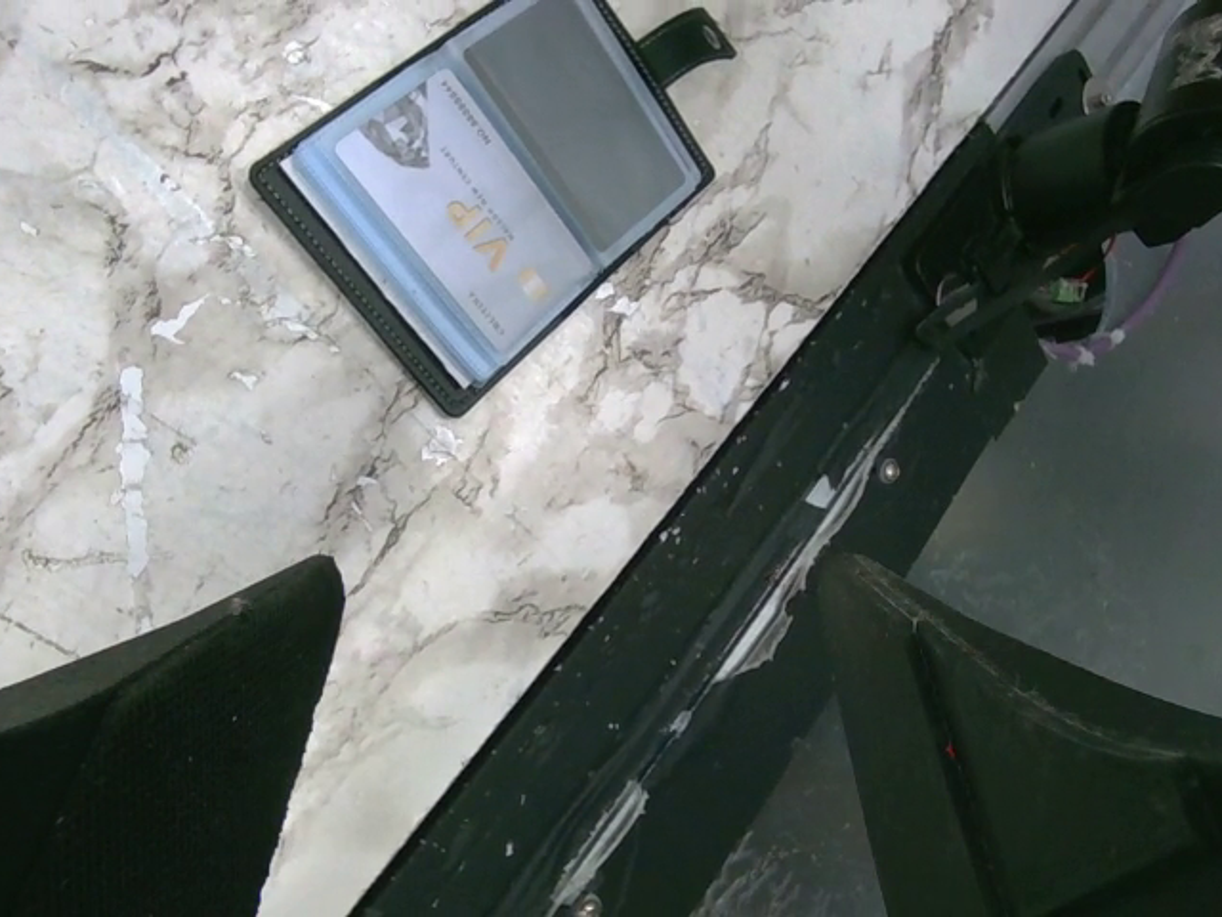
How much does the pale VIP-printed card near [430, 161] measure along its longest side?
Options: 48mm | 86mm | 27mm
86mm
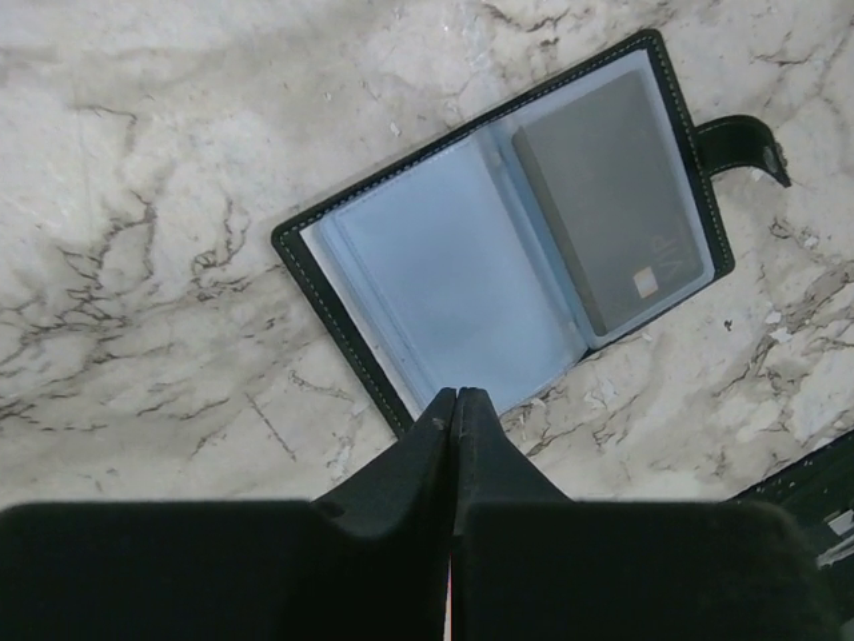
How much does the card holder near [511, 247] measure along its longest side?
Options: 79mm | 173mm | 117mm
173mm
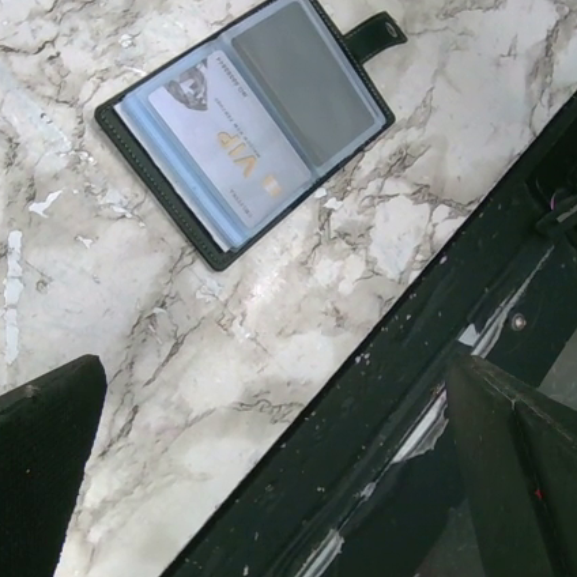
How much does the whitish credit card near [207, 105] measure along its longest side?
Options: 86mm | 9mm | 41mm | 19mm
86mm
